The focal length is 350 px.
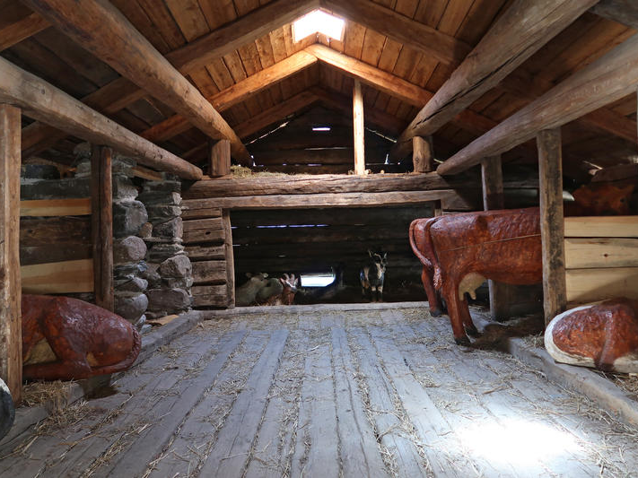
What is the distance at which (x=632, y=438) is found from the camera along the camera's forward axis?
82.8 inches

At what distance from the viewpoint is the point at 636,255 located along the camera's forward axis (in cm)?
335

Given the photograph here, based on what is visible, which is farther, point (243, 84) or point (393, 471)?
point (243, 84)

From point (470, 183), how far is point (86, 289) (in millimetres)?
5799

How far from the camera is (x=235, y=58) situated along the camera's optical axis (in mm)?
4900

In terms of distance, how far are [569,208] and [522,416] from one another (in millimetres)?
2912

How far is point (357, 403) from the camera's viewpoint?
270 cm

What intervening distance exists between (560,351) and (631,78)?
2.07 metres

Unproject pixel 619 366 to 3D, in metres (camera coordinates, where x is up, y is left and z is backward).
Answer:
(-0.94, -2.23, -2.62)

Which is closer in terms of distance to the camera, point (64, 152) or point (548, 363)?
point (548, 363)

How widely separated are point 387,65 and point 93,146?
13.2 feet

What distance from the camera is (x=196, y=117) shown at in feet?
15.2

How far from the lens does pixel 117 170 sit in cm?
428

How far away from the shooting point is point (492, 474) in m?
1.82

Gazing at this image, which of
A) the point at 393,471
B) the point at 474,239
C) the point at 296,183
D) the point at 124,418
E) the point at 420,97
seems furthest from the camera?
the point at 296,183

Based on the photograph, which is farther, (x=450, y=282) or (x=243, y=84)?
(x=243, y=84)

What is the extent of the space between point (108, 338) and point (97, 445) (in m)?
0.96

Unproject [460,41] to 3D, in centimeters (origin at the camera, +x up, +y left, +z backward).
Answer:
(205, -147, -367)

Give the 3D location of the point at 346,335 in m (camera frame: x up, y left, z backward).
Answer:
(-1.28, -0.37, -4.66)

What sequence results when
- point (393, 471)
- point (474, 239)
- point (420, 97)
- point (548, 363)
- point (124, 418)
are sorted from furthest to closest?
point (420, 97) > point (474, 239) > point (548, 363) > point (124, 418) > point (393, 471)

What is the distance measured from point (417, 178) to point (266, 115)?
328 centimetres

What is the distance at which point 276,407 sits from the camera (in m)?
2.65

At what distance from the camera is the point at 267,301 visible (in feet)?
26.2
